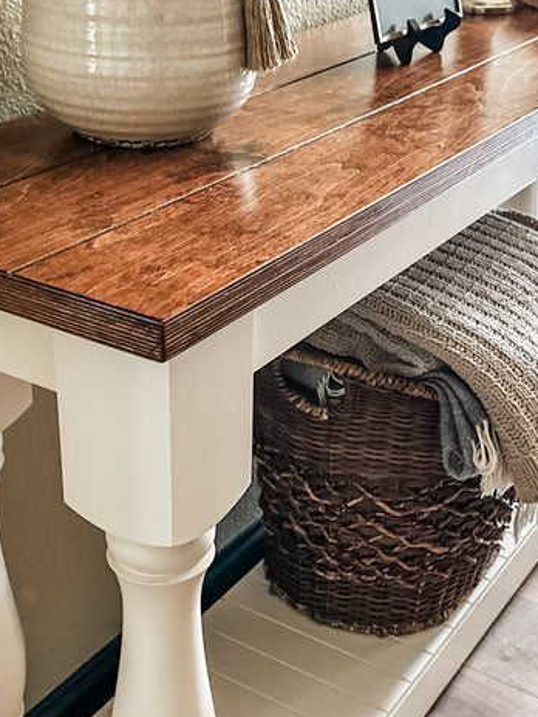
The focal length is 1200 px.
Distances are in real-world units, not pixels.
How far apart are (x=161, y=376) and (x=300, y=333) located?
0.61 ft

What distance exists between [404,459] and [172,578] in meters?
0.55

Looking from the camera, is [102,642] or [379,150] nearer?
[379,150]

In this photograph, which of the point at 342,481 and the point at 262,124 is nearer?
the point at 262,124

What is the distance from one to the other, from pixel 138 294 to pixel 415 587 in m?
0.85

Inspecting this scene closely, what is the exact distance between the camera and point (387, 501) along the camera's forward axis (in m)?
1.43

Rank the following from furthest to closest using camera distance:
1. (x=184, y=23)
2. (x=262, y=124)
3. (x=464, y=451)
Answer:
(x=464, y=451) → (x=262, y=124) → (x=184, y=23)

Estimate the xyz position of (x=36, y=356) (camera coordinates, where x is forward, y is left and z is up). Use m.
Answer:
(0.87, 0.17, 0.00)

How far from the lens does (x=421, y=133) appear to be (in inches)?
43.6

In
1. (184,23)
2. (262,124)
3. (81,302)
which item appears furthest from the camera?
(262,124)

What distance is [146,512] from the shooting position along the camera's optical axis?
0.84 metres

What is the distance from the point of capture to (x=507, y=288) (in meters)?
1.42

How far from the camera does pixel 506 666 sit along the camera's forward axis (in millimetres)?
1675

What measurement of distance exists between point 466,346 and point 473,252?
21 centimetres

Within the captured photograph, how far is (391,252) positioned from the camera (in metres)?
1.05

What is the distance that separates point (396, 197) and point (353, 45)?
56cm

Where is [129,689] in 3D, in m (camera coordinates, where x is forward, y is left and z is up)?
(0.99, 0.11, -0.27)

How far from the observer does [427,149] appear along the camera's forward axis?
3.50ft

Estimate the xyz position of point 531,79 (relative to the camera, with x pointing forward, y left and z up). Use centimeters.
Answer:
(131, -29, 30)

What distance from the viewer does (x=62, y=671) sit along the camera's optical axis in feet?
4.72

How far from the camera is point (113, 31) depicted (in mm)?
940

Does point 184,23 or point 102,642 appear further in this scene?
point 102,642

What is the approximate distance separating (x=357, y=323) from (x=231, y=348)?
523 mm
